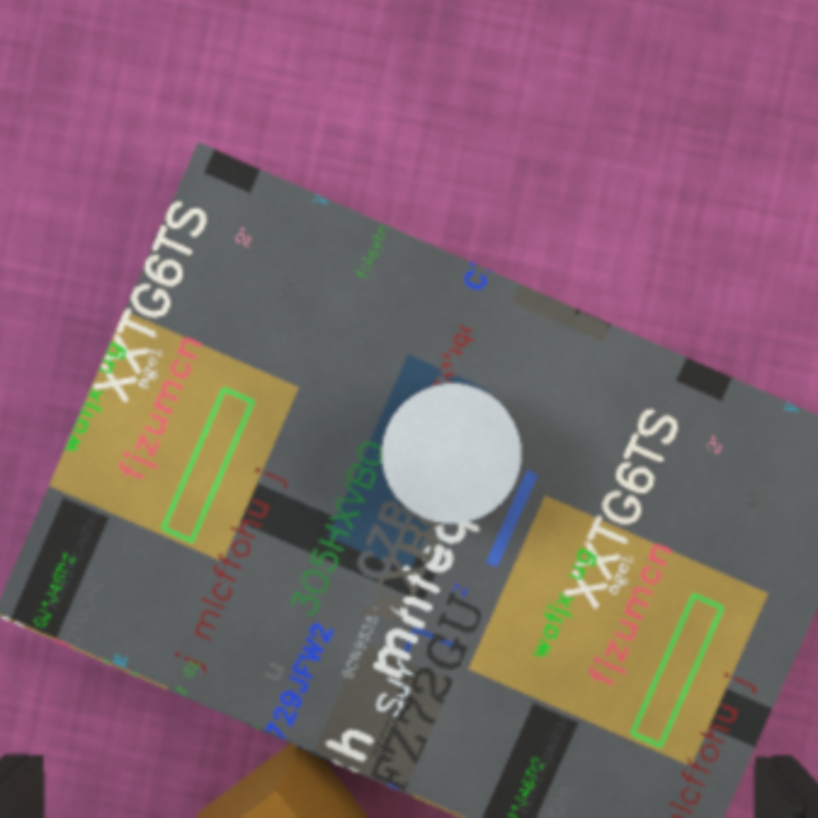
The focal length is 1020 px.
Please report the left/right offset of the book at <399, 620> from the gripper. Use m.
Left: 0.011 m.
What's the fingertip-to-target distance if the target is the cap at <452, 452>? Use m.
0.150 m.
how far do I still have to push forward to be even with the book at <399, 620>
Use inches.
6.4 in.
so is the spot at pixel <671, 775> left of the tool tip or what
No.
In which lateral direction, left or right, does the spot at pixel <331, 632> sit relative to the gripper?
Left.
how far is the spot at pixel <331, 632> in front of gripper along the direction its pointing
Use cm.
16.2 cm.
